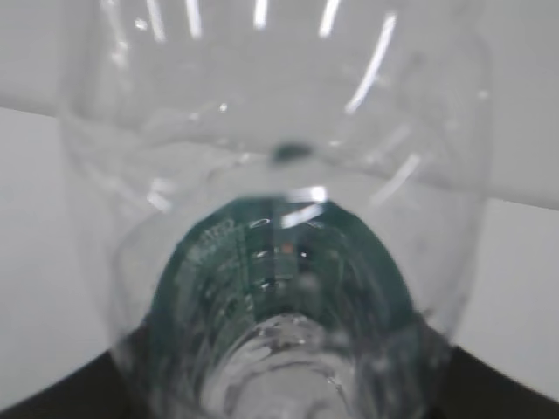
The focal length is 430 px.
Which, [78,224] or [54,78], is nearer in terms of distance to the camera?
[78,224]

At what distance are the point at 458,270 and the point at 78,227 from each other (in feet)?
1.147

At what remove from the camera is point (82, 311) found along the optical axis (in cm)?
34.0

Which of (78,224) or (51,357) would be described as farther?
(78,224)

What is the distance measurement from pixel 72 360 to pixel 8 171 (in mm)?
232

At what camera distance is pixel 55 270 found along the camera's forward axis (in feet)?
1.196

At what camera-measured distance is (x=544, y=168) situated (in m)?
0.472

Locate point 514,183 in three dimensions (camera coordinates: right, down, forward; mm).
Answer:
(265, -12, 492)

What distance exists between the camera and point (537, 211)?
0.468 metres

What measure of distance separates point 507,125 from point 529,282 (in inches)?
6.17

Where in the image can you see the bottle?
(279,289)

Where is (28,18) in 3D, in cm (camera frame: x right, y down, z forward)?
(-25.7, -17.8, 43.8)

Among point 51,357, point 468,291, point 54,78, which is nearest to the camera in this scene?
point 51,357

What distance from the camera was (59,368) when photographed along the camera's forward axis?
0.308 meters

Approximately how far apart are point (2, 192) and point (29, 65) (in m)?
0.154

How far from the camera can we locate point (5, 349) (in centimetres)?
31.4

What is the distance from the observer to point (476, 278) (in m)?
0.396

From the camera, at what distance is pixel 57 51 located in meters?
0.461
